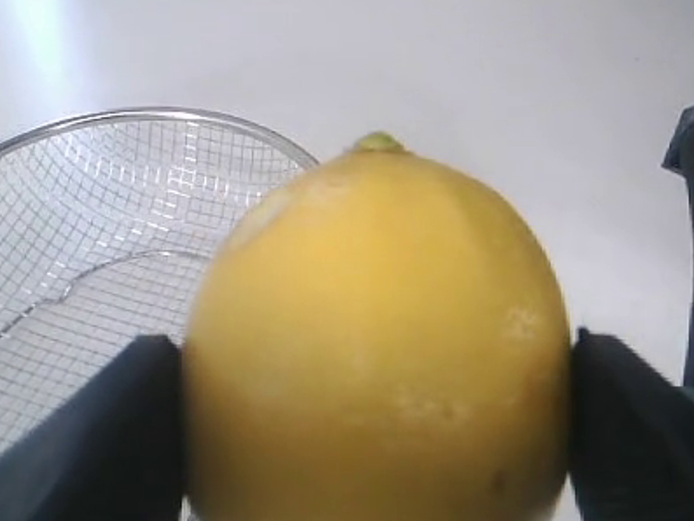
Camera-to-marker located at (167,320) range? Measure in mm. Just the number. no marker in this image
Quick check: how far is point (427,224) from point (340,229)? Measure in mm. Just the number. 11
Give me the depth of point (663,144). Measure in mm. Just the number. 519
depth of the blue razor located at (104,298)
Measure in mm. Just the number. no blue razor visible
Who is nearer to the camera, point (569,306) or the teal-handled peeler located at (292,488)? not in view
